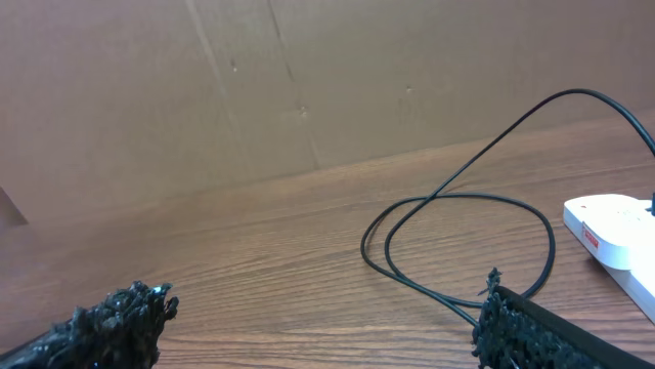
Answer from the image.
Is the white power strip positioned to the left or right of the gripper in this frame?

right

Please report the distance between the lens and the white power strip. I need it in centimetres. Leave out the unit.

29.4

